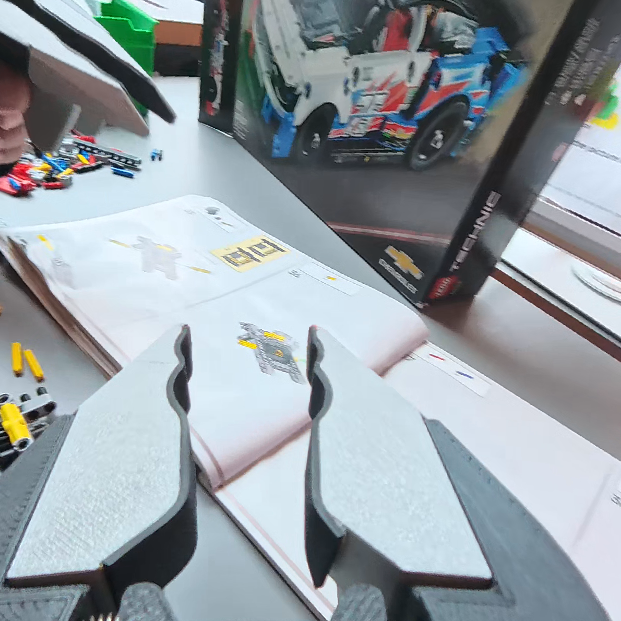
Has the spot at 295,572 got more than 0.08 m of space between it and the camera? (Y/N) Y
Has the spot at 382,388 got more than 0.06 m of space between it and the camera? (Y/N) Y
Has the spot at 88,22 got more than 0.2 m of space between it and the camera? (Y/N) Y
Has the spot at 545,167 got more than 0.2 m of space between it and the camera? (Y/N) Y
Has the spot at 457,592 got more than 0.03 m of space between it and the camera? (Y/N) Y
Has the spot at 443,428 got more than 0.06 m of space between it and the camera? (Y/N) Y
